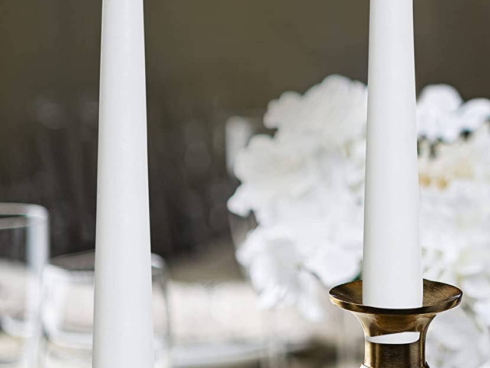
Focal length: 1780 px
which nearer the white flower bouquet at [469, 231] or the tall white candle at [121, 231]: the tall white candle
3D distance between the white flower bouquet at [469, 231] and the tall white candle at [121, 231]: 12 inches
